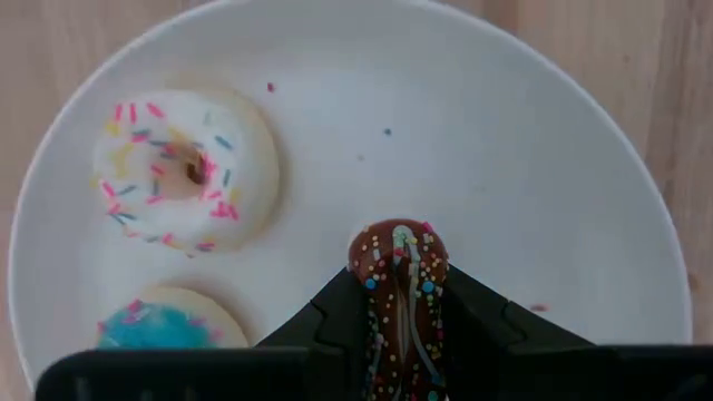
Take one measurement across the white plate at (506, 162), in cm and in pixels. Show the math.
Actual size ≈ 18.6 cm
Opposite edges: (21, 198), (640, 160)
Size in pixels = sqrt((640 - 21)^2 + (198 - 160)^2) = 620 px
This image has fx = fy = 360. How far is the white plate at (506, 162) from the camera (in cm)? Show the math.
Depth = focal length * actual size / size in pixels = 360 * 18.6 / 620 = 10.8 cm
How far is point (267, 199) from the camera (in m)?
0.113
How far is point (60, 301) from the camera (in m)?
0.125
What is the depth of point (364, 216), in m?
0.123
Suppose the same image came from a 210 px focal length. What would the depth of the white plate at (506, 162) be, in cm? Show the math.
Depth = focal length * actual size / size in pixels = 210 * 18.6 / 620 = 6.3 cm
